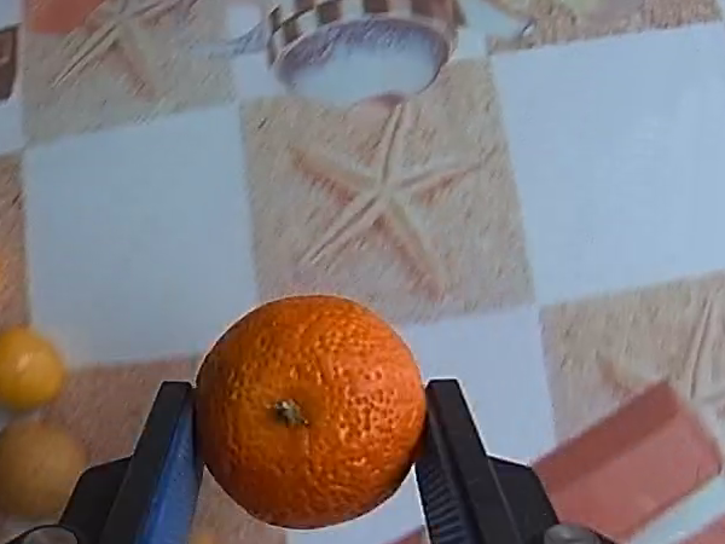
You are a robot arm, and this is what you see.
**Question:** How far does the camera sit from the checkered counter seen at x=567, y=168?
**Answer:** 0.174 m

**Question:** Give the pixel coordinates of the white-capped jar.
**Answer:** This photo doesn't show any white-capped jar.

